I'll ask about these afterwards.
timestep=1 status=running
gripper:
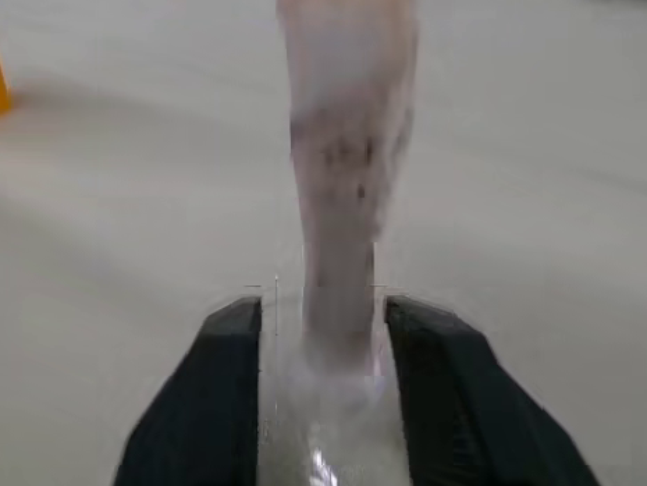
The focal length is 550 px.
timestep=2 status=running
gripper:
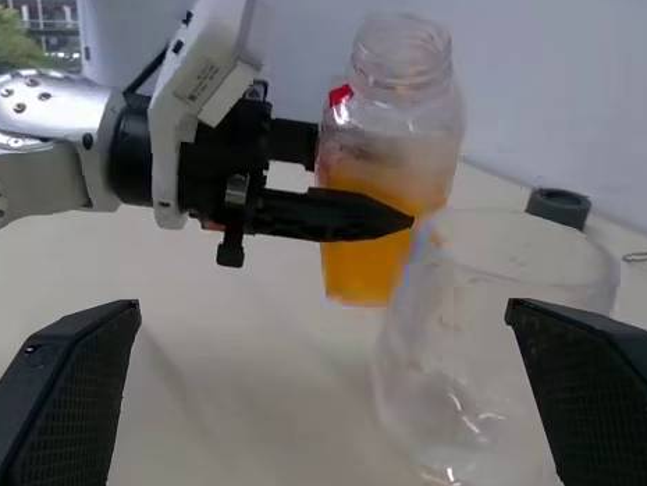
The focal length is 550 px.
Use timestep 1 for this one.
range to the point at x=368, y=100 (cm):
6.8
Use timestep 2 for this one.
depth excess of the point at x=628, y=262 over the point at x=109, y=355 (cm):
50.2
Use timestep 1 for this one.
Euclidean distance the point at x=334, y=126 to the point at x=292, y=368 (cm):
5.3
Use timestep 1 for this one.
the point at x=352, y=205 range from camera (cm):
7.5
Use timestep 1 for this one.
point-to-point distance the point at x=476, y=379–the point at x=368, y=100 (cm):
3.7
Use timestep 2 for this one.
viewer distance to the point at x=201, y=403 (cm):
33.2
